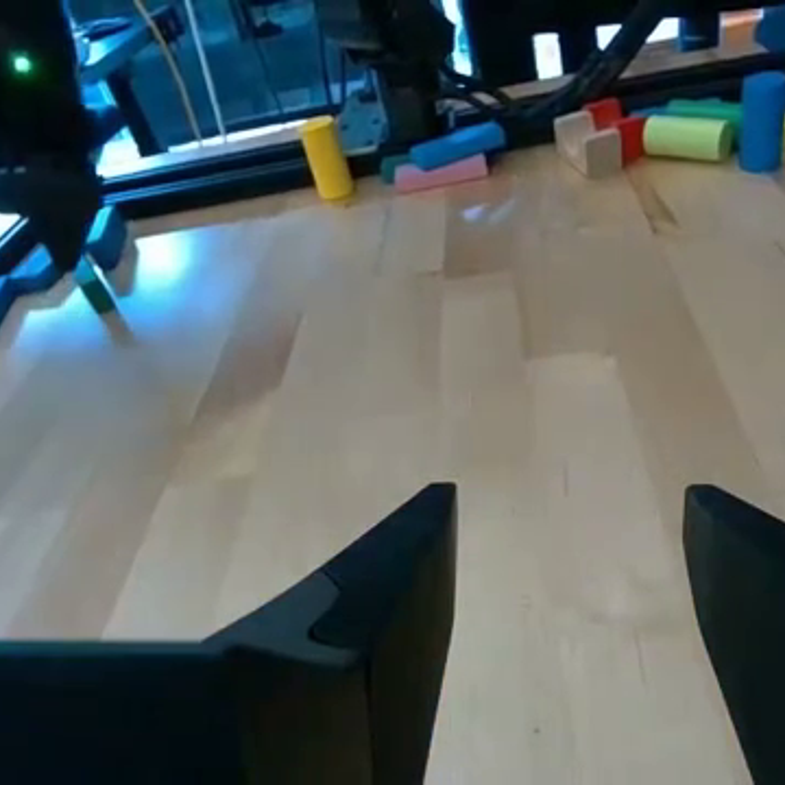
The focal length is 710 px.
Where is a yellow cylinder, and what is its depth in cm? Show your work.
Position in the image: (323, 153)
Edge pixels: (314, 118), (338, 199)
Size in the image = √((338 − 314)² + (199 − 118)²) = 84 px
Actual size ≈ 6.4 cm
Depth = focal length × actual size ÷ size in the image = 710 × 6.4 ÷ 84 = 54.1 cm
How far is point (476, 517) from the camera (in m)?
0.299
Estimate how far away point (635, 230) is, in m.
0.461
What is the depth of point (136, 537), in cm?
32.5
